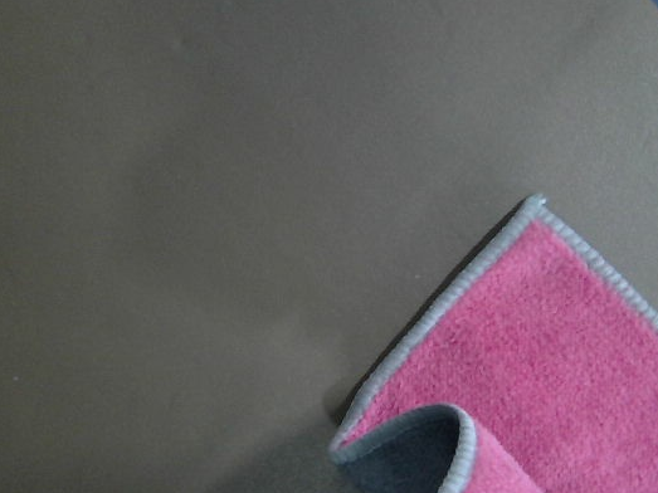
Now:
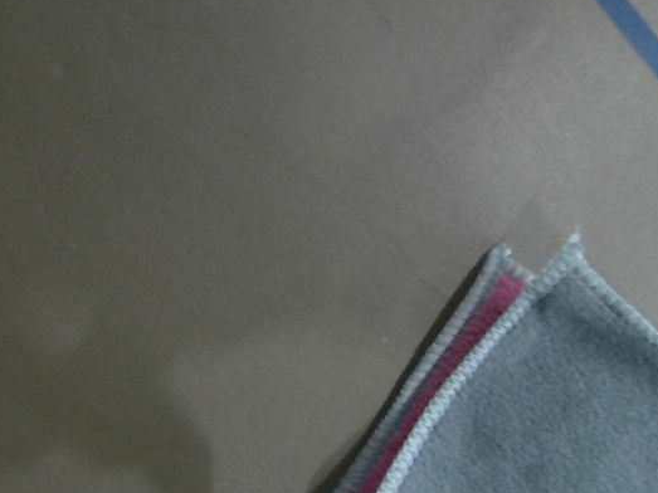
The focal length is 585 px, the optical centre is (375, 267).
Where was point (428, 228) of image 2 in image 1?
[463, 184]
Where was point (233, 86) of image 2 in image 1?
[307, 58]
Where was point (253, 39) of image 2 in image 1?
[325, 21]
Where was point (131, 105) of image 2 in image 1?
[228, 71]
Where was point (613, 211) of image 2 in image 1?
[644, 182]
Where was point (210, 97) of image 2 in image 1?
[288, 67]
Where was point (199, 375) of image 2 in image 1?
[264, 287]
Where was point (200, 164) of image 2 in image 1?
[277, 119]
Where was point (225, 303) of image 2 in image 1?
[289, 232]
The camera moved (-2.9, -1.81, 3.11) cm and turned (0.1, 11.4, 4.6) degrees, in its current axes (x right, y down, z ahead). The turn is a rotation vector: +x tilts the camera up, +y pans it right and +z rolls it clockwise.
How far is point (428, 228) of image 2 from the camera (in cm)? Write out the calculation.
Match in image 1: (463, 184)
Lens distortion: small
Without the rotation = (463, 184) rotated by (-0.1, -11.4, -4.6) degrees = (339, 184)
Disparity in x = 339 - 428 = -89 px
Pixels from centre = 339 - 375 = -36 px
Depth = (focal length * move right - pixels from centre * move ahead) / disparity = (585 * (-2.9) - (-36) * 3.11) / (-89) = (-1696.5 - (-111.96)) / (-89) = -1584.54 / (-89) = 17.8 cm
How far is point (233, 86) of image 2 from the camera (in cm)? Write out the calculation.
Match in image 1: (307, 58)
Lens distortion: small
Without the rotation = (307, 58) rotated by (-0.1, -11.4, -4.6) degrees = (167, 60)
Disparity in x = 167 - 233 = -66 px
Pixels from centre = 167 - 375 = -208 px
Depth = (focal length * move right - pixels from centre * move ahead) / disparity = (585 * (-2.9) - (-208) * 3.11) / (-66) = (-1696.5 - (-646.88)) / (-66) = -1049.62 / (-66) = 15.9 cm
